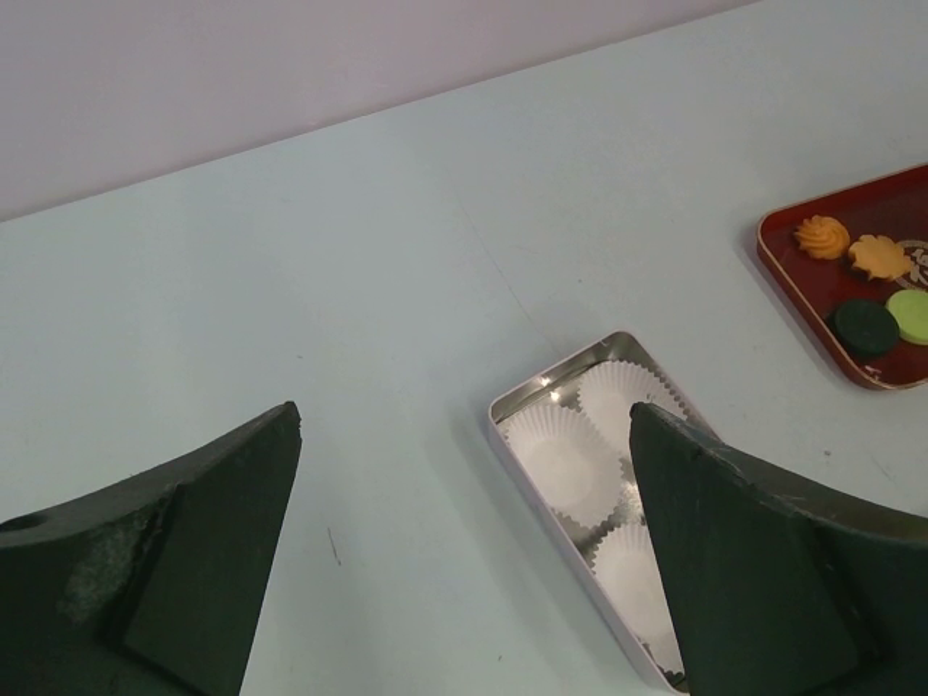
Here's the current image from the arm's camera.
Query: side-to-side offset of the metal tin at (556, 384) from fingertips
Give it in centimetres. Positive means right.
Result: +6.1
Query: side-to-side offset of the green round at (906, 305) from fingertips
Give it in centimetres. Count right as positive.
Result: +32.9
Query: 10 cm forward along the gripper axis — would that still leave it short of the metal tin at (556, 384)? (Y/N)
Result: Y
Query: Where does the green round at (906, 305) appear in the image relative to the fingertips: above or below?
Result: above
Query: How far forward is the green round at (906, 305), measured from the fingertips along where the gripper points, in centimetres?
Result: 21.1
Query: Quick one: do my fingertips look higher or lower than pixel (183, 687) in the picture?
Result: higher
